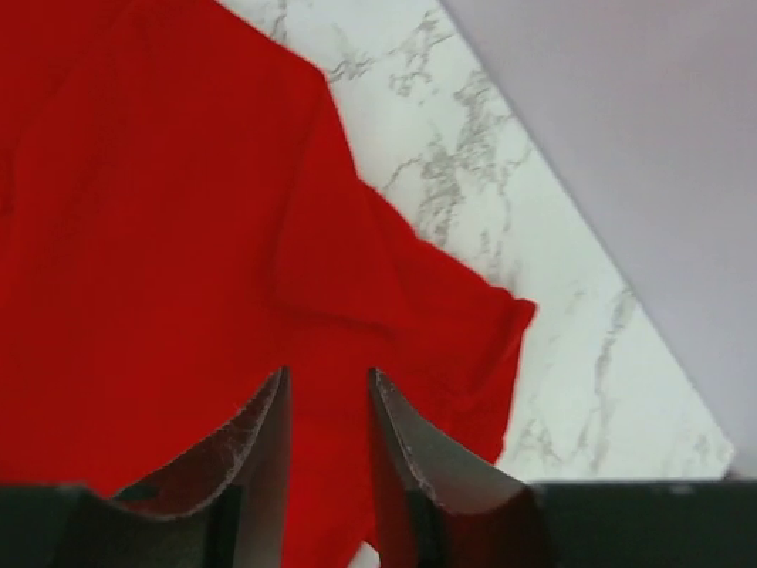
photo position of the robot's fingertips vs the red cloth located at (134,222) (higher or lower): lower
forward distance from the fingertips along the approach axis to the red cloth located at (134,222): 7.2cm
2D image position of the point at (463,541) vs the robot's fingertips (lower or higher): lower
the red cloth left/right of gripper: left
